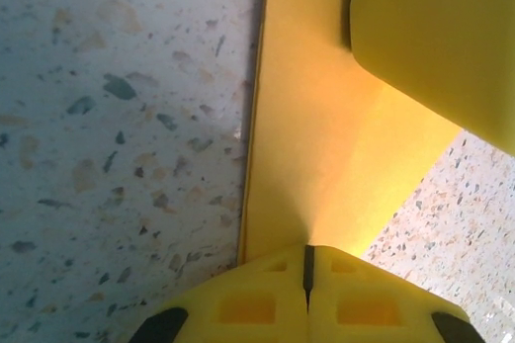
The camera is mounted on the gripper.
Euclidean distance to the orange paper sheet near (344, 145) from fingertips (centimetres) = 3.1
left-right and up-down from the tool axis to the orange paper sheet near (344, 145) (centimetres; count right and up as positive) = [0.8, 2.8]
